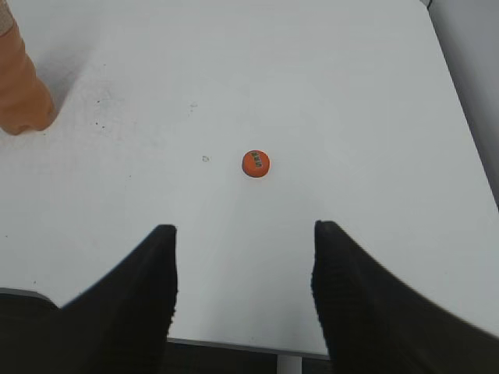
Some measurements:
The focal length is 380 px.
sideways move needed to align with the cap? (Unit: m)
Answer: 0.015 m to the right
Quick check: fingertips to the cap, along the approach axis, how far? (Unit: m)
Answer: 0.269 m
